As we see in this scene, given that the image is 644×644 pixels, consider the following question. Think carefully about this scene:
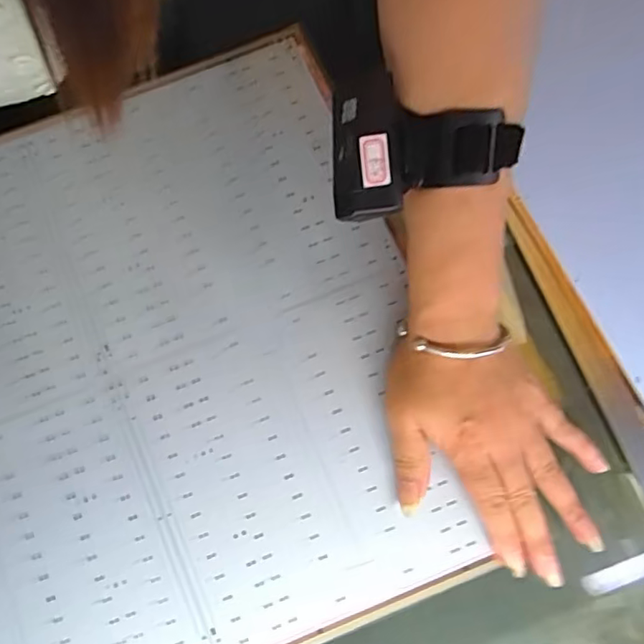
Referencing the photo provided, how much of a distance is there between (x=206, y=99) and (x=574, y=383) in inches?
13.26

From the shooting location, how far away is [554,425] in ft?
1.221

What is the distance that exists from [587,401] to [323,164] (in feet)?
0.813

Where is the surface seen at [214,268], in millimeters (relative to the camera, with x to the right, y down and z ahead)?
(-77, -35, 397)

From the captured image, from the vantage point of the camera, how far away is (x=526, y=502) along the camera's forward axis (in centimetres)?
35.1

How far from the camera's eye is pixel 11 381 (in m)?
0.352

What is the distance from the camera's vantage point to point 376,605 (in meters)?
0.332

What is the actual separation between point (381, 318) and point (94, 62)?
231mm

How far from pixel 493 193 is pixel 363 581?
0.241 meters

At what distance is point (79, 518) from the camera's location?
0.327 m

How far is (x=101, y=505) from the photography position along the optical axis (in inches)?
13.04

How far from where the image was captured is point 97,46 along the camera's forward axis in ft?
0.807

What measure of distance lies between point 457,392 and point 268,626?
18.5 centimetres

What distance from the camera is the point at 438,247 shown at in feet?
1.146

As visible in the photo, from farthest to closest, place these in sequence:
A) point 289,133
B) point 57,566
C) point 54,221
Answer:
point 289,133, point 54,221, point 57,566

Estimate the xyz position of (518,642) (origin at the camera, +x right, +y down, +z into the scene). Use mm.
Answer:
(120, 199, 332)

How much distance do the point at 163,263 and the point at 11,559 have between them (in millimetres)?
223

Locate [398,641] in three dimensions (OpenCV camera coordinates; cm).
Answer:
(4.7, 19.7, 32.1)

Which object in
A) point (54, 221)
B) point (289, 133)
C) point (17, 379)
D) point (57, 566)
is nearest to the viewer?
point (57, 566)

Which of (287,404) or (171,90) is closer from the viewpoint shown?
(287,404)

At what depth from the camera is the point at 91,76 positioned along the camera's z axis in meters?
0.262

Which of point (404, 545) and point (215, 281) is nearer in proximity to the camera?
point (404, 545)

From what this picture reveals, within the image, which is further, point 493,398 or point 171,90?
point 171,90
